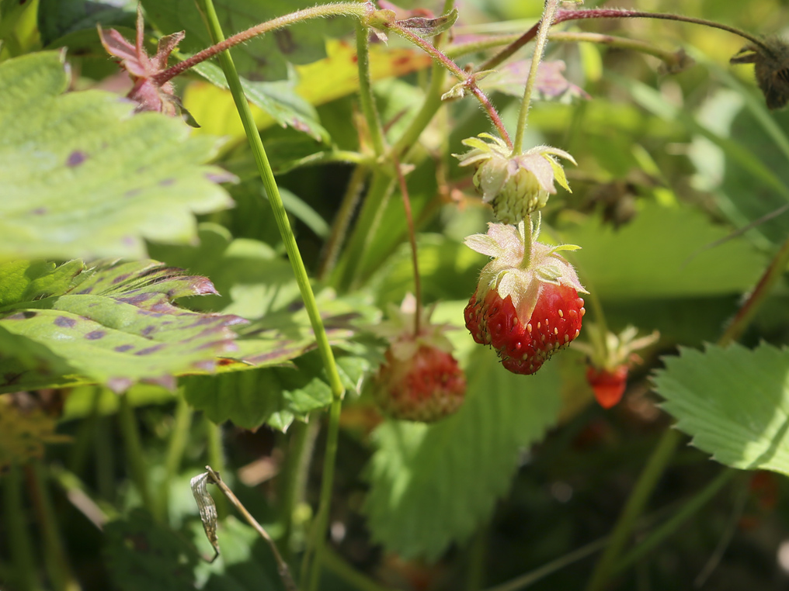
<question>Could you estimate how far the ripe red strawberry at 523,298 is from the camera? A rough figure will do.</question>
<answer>Roughly 15 cm.</answer>
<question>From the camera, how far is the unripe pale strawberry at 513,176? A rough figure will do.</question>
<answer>Roughly 14 cm.</answer>
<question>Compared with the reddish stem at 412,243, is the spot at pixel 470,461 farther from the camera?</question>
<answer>Yes.</answer>
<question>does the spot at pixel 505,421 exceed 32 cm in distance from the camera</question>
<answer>No.</answer>
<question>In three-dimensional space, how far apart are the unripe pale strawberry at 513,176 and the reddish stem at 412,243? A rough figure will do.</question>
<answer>Roughly 3 cm.</answer>
